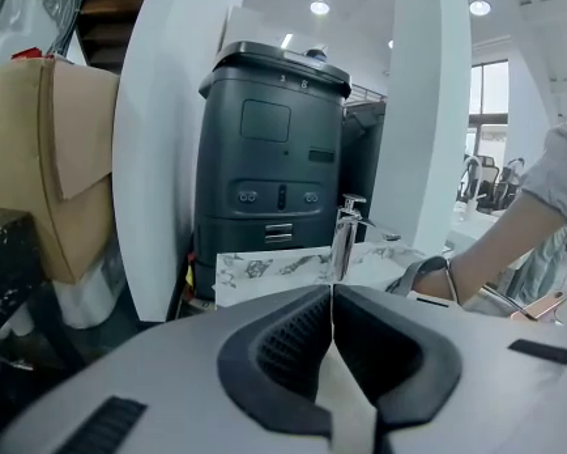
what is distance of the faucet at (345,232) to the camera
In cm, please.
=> Looks like 34.9 cm.
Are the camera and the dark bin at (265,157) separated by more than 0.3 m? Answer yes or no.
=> yes
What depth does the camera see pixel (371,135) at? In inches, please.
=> I'd estimate 34.4 in.
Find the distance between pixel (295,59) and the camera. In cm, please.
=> I'd estimate 48.8 cm.
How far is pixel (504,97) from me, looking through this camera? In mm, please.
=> That's 1965 mm.
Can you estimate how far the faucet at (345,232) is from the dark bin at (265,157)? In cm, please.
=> I'd say 41.5 cm.
